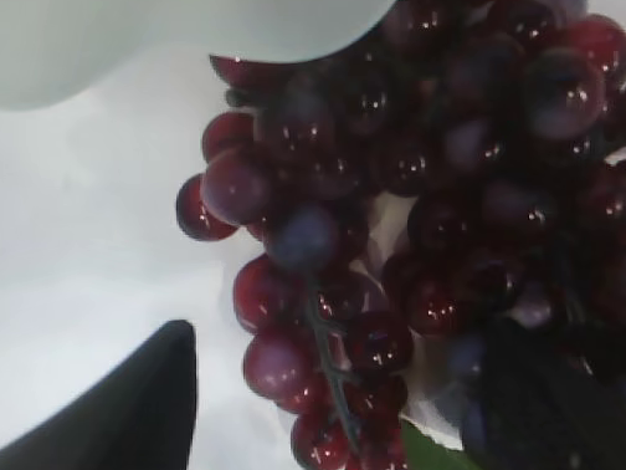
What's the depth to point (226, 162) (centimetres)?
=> By my estimate, point (226, 162) is 14cm from the camera.
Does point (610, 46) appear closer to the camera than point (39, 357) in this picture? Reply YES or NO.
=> YES
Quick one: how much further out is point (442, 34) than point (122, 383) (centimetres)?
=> Point (442, 34) sits deeper in the scene than point (122, 383), by 5cm.
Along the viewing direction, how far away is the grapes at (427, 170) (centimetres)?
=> Seen from the camera, the grapes at (427, 170) lie at a depth of 14cm.
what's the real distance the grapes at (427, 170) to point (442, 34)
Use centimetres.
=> The real-world distance between the grapes at (427, 170) and point (442, 34) is approximately 3cm.
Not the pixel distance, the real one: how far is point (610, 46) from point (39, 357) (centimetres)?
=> The distance of point (610, 46) from point (39, 357) is about 18cm.
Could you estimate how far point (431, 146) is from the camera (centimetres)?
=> From the viewpoint of this photo, point (431, 146) is 14cm away.
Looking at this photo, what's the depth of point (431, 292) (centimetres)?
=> The distance from the camera to point (431, 292) comes out to 15cm.
